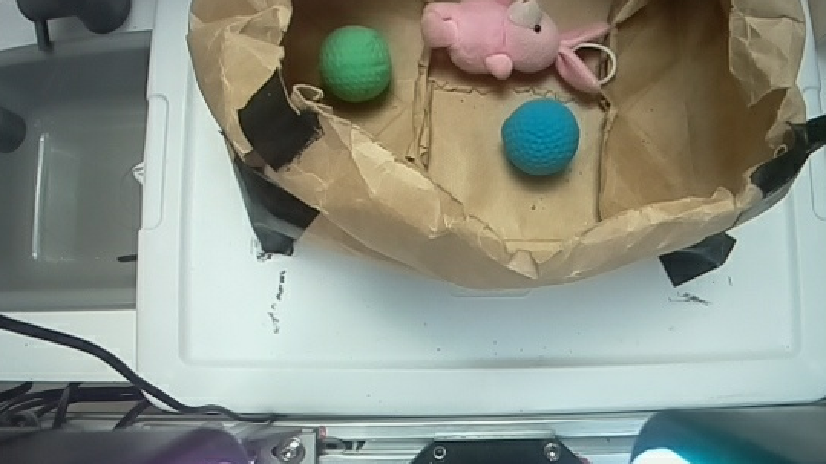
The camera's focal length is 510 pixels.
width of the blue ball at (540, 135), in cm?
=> The blue ball at (540, 135) has a width of 4.1cm.
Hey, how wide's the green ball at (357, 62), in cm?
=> The span of the green ball at (357, 62) from edge to edge is 4.1cm.
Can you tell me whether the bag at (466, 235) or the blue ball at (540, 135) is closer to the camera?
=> Of the bag at (466, 235) and the blue ball at (540, 135), the shallower in depth is the bag.
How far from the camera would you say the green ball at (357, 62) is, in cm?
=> In this image, the depth of the green ball at (357, 62) is roughly 28.1cm.
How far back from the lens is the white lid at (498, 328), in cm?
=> Measured from the camera, the white lid at (498, 328) is 28.8cm away.
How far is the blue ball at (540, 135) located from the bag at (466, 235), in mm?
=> A string stretched from the blue ball at (540, 135) to the bag at (466, 235) would measure 124mm.
